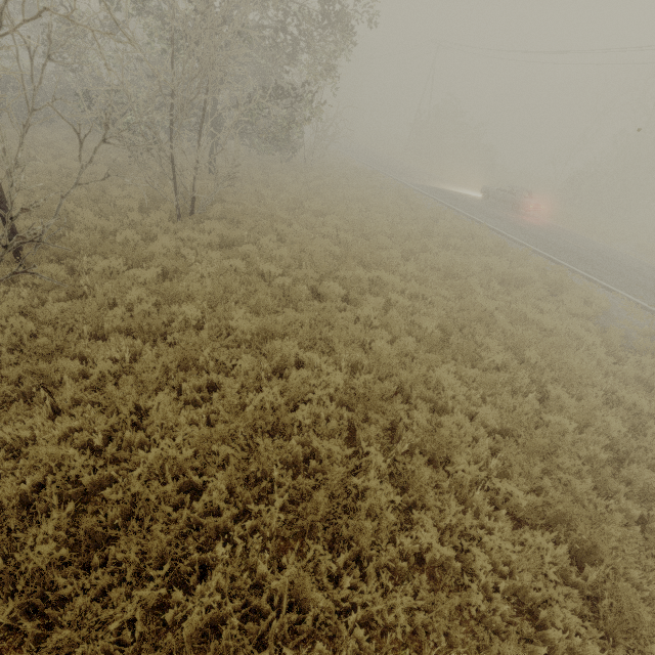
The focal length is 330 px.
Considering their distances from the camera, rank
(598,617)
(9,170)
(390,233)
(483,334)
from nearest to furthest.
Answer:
(598,617) → (9,170) → (483,334) → (390,233)

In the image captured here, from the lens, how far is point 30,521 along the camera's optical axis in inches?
136

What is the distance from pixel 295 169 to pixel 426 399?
1912 centimetres

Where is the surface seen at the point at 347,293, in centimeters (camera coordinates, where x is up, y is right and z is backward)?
(93, 54, -887)

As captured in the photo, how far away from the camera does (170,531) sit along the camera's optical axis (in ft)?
11.5

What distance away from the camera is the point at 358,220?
13.8 m

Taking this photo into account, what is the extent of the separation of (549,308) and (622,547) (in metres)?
7.10

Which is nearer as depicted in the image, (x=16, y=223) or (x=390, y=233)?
(x=16, y=223)

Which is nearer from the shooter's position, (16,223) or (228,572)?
(228,572)

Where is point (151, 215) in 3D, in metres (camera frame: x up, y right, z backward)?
(3.57, -5.59, -10.44)

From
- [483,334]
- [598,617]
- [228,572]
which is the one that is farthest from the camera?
[483,334]

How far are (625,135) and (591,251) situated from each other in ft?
69.3

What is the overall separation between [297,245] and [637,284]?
14.5 m

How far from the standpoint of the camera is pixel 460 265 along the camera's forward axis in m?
11.3

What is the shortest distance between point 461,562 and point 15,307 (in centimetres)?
806

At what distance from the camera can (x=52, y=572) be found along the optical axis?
315 centimetres

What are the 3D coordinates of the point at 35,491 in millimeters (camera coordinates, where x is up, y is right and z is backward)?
(-1916, -3408, -3820)

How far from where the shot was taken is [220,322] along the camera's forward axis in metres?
6.69

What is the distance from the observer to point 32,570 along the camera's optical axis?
3.07 m

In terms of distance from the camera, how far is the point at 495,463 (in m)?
5.05

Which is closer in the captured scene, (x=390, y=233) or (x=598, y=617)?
(x=598, y=617)

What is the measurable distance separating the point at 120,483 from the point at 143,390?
4.66 feet

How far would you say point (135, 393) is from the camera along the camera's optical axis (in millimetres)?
5035
